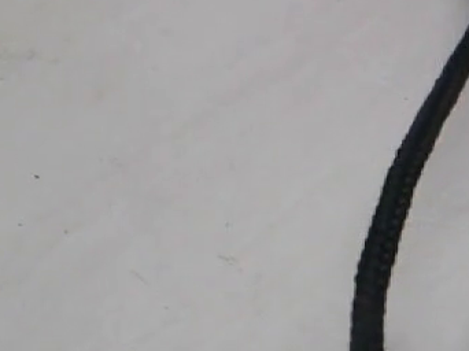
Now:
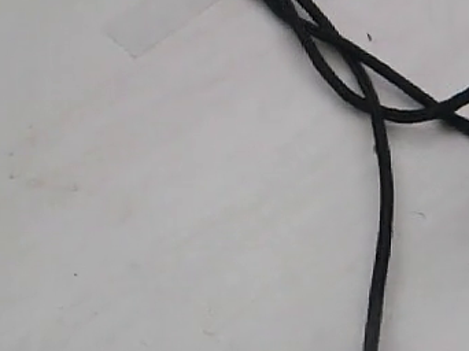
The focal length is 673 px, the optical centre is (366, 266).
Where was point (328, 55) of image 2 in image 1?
out of view
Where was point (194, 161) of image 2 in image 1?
[194, 9]
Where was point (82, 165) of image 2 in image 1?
[40, 21]
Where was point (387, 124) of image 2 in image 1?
out of view
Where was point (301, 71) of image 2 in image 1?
out of view
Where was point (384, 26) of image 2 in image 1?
out of view
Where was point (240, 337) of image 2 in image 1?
[271, 265]
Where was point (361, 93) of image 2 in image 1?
out of view
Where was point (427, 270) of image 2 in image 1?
out of view
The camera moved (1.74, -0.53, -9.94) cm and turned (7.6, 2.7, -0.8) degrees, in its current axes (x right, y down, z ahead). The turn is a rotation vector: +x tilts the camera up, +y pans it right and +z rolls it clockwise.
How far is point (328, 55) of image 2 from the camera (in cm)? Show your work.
Match in image 1: out of view, so can't triangulate
Depth ≈ 36.7 cm
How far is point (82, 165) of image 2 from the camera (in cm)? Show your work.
Match in image 1: (40, 21)
Lens distortion: small
Without the rotation = (40, 21) rotated by (-7.6, -2.7, 0.8) degrees = (16, 109)
Shift in x = 16 - 82 = -66 px
Pixels from centre = 16 - 366 = -350 px
Depth = (focal length * move right - pixels from centre * move ahead) / shift = (673 * 1.74 - (-350) * (-9.94)) / (-66) = (1171.02 - 3479) / (-66) = -2307.98 / (-66) = 35.0 cm
